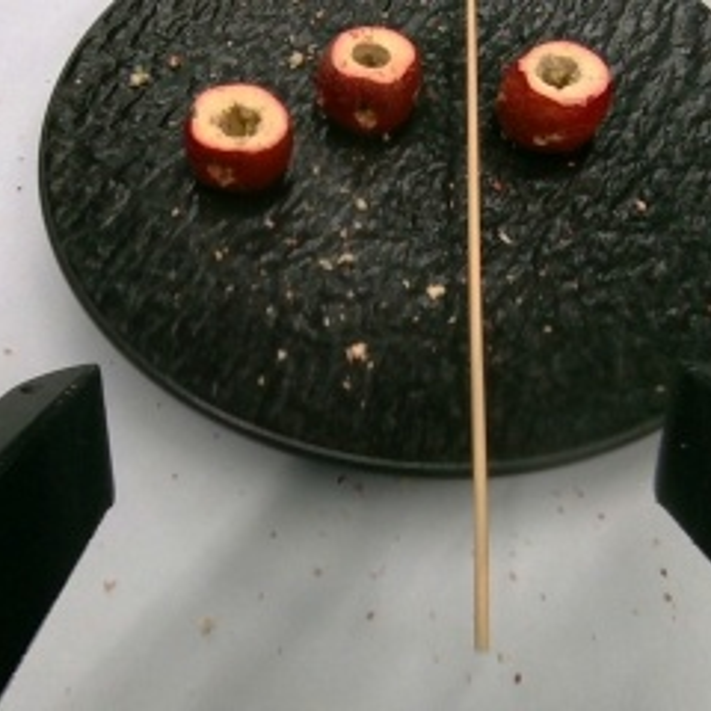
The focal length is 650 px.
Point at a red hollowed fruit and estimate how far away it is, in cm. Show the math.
Position in the image: (555, 96)
Edge pixels: (499, 97), (611, 97)
Size in the image = 611 - 499 = 112 px
Real size ≈ 3.0 cm
Depth = focal length × real size / size in the image = 650 × 3.0 / 112 = 17.4 cm
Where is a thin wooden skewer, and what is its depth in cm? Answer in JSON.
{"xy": [475, 356], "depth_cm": 15.3}
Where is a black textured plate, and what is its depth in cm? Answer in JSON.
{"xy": [279, 297], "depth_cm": 16.4}
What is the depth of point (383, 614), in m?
0.14
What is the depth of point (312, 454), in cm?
13.5
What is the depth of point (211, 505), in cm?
15.3
